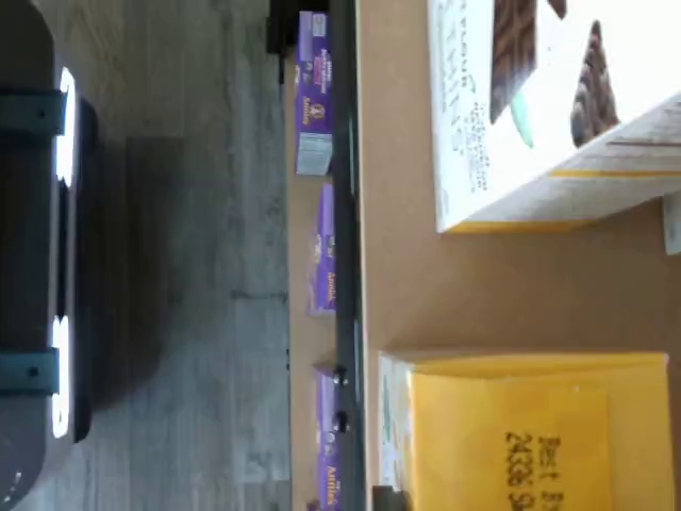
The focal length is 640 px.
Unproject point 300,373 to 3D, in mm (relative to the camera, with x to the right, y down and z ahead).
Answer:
(-68, 146, 887)

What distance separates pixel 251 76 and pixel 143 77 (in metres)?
0.162

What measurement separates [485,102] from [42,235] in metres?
0.536

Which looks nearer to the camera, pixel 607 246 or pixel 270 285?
pixel 607 246

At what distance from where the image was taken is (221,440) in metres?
0.928

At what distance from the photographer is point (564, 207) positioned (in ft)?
0.659

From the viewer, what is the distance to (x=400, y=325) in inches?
9.58

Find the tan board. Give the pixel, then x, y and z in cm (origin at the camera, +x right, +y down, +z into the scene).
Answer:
[404,287], at (2.1, 0.8, 24.5)

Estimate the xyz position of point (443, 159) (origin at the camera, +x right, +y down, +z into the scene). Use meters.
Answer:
(0.035, -0.040, 0.237)

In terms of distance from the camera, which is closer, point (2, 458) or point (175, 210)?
point (2, 458)

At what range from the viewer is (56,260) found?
625 mm

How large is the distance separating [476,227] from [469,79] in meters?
0.056

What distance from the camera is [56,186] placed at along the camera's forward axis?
625 mm

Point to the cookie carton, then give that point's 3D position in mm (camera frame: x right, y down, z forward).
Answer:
(553, 105), at (46, -36, 146)

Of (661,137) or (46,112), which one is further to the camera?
(46,112)

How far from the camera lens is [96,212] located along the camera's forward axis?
94.2cm

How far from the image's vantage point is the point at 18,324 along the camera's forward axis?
59.9 centimetres

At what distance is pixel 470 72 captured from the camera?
20.1 centimetres

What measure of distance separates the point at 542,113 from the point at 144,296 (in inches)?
33.95
